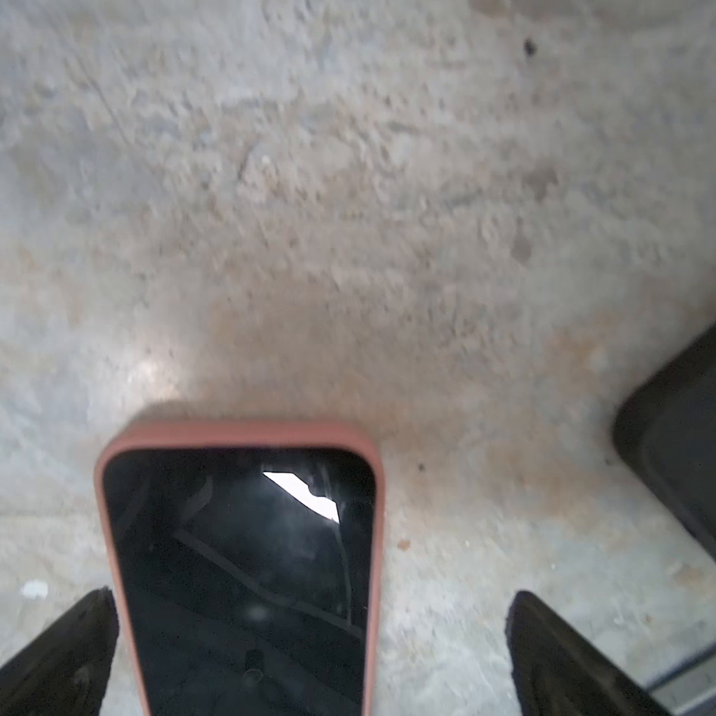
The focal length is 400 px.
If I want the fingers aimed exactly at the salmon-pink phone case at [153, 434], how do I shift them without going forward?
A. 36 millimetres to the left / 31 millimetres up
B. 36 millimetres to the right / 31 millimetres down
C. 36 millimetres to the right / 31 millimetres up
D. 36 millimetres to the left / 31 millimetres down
A
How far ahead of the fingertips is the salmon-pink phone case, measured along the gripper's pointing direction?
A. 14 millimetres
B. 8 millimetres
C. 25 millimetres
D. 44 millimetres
C
